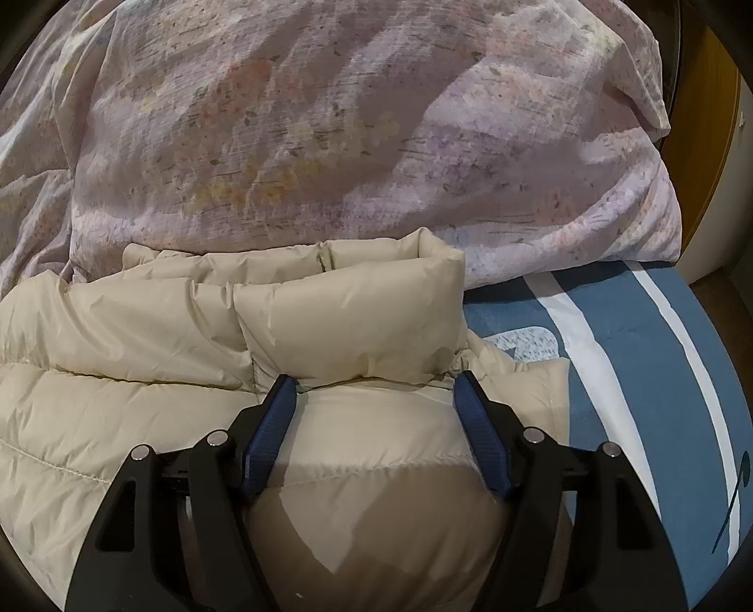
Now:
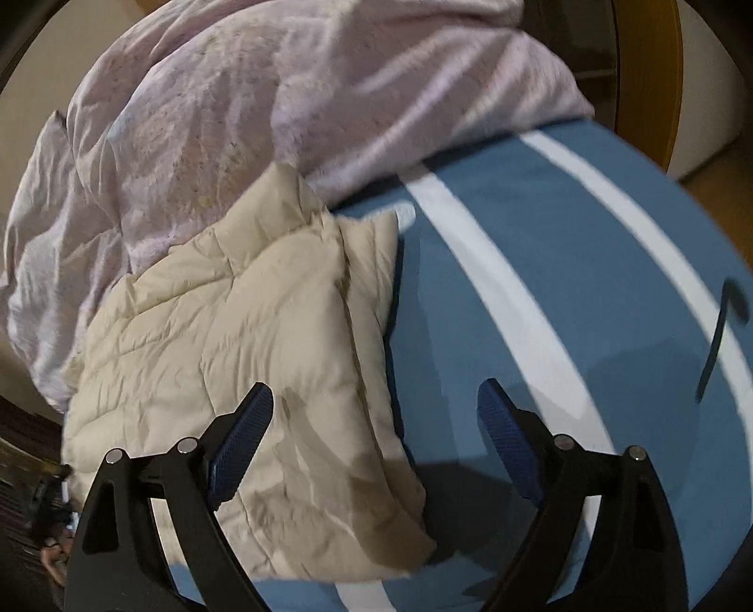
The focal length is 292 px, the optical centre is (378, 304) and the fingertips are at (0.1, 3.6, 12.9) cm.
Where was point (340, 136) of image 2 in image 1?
[506, 195]
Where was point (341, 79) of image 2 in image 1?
[580, 124]
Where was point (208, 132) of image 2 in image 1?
[301, 61]
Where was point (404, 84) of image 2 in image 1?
[605, 173]
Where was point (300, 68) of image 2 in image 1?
[535, 63]
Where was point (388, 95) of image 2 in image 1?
[584, 176]
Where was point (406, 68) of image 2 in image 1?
[616, 157]
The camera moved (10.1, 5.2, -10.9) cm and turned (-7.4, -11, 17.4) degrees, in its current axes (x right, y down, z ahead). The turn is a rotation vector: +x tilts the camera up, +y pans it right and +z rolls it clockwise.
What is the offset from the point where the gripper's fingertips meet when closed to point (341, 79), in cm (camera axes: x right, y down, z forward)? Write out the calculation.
In image 1: (580, 124)
Lens distortion: too large to triangulate
Depth ≈ 17.4 cm
Right of the camera ≈ -2.8 cm
Down from the camera ≈ -17.3 cm
From the fingertips = (right, down, depth) - fingertips = (-2.8, -17.3, 17.4) - (0.1, 3.6, 12.9) = (-2.9, -20.9, 4.5) cm
Between the fingers? no
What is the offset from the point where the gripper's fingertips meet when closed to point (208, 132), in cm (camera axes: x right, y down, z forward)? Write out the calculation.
In image 1: (301, 61)
Lens distortion: too large to triangulate
Depth ≈ 18.5 cm
Right of the camera ≈ -14.5 cm
Down from the camera ≈ -14.6 cm
From the fingertips = (right, down, depth) - fingertips = (-14.5, -14.6, 18.5) - (0.1, 3.6, 12.9) = (-14.6, -18.2, 5.6) cm
Between the fingers? no
